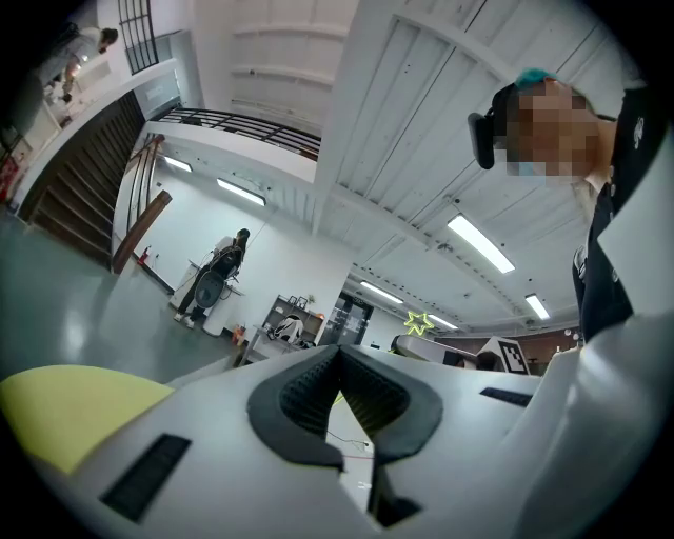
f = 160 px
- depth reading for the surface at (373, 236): 9ft
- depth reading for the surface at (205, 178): 10ft
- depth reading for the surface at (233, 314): 8ft
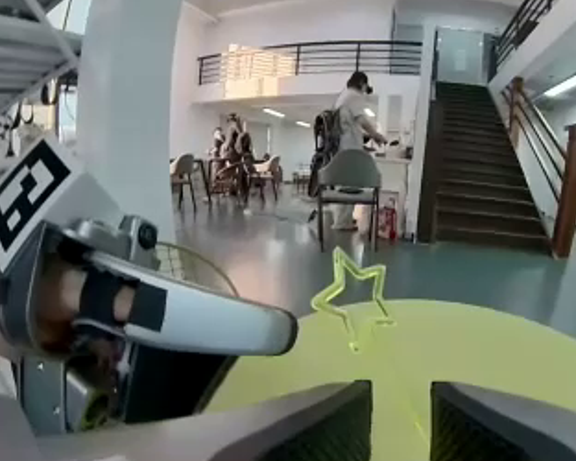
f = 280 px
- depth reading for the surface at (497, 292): 4ft
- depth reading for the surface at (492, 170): 9ft
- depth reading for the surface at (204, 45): 25ft
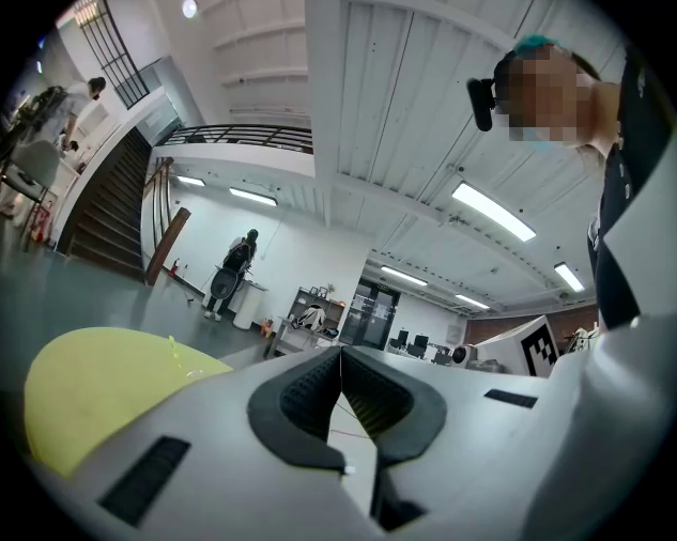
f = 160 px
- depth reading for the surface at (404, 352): 12ft
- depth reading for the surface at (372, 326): 15ft
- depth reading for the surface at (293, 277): 10ft
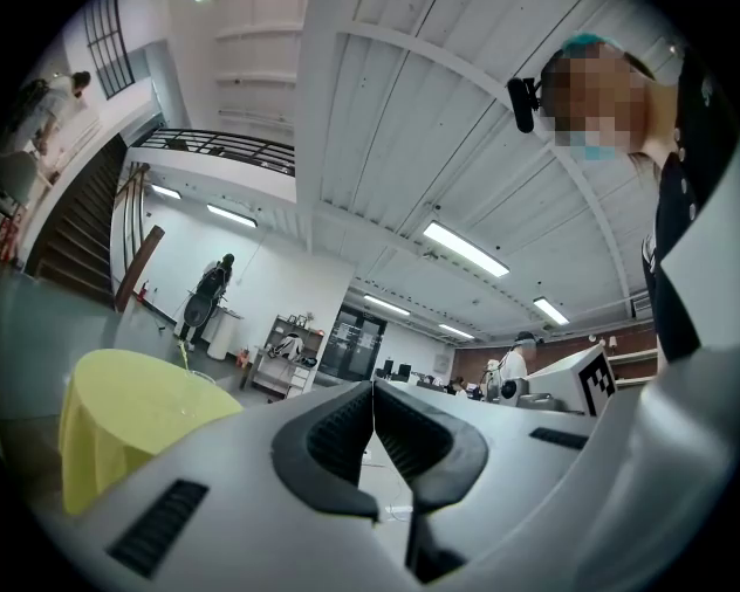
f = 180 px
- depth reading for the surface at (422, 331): 17ft
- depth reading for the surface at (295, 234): 11ft
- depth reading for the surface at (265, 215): 10ft
